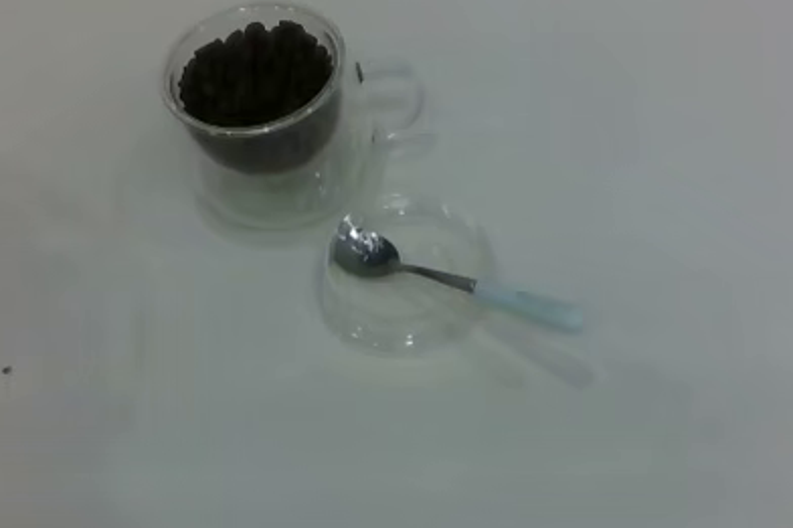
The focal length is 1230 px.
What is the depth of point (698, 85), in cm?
62.5
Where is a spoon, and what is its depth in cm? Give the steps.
Position in the image: (369, 255)
Endpoints: (336, 239), (573, 333)
Span in pixels = sqrt((573 - 336)^2 + (333 - 239)^2) = 255 px
True span ≈ 12.5 cm
Distance from the camera = focal length * true span / span in pixels = 1230 * 12.5 / 255 = 60.3 cm
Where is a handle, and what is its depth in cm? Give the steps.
Position in the image: (561, 316)
Endpoints: (473, 291), (584, 322)
Span in pixels = sqrt((584 - 473)^2 + (322 - 291)^2) = 115 px
True span ≈ 5.4 cm
Distance from the camera = focal length * true span / span in pixels = 1230 * 5.4 / 115 = 57.8 cm
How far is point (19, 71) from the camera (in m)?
0.688
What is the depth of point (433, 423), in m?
0.541
